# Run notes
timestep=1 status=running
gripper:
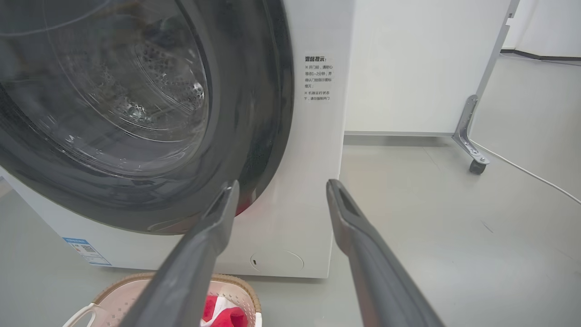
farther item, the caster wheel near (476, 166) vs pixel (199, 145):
the caster wheel near (476, 166)
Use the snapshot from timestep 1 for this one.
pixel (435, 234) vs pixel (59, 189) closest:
pixel (59, 189)
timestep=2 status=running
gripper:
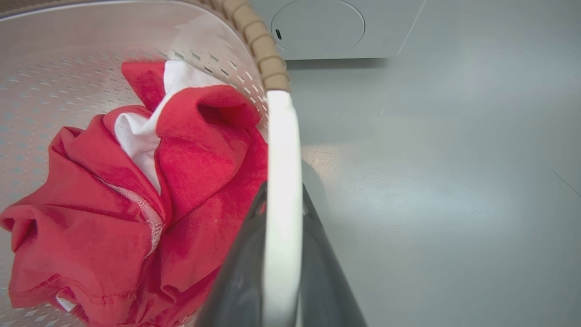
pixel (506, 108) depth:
20.3 cm
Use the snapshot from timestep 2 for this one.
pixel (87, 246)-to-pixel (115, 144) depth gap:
2.5 cm
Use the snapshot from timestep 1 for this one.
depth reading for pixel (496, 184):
82.6 cm
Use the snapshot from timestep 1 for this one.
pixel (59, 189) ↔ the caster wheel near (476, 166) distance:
122.2 cm
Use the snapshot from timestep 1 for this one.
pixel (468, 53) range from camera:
78.5 cm
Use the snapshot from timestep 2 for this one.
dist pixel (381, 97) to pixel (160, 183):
21.2 cm
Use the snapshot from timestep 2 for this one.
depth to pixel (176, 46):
15.0 cm
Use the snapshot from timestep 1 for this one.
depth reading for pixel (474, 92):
86.4 cm
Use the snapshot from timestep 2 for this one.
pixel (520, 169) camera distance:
19.5 cm
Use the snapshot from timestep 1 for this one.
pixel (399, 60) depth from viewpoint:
83.2 cm
